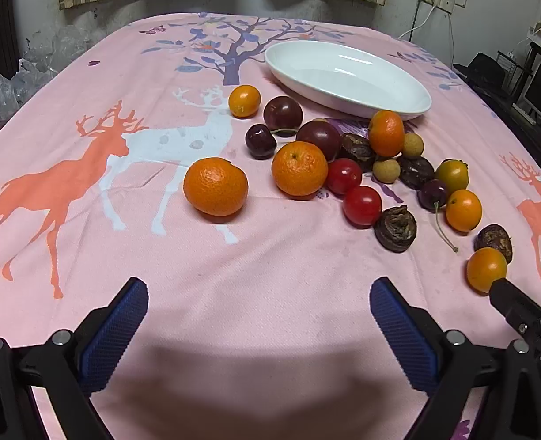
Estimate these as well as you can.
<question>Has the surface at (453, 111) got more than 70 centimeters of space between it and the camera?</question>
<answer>No</answer>
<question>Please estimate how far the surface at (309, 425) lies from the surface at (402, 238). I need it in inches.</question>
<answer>5.5 inches</answer>
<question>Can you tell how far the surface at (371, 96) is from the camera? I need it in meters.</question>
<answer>0.347 meters</answer>
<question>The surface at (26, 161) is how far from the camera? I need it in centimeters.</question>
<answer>20.7 centimeters</answer>
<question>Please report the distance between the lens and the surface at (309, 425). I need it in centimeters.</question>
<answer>11.5 centimeters</answer>
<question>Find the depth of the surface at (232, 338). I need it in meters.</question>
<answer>0.143 meters</answer>
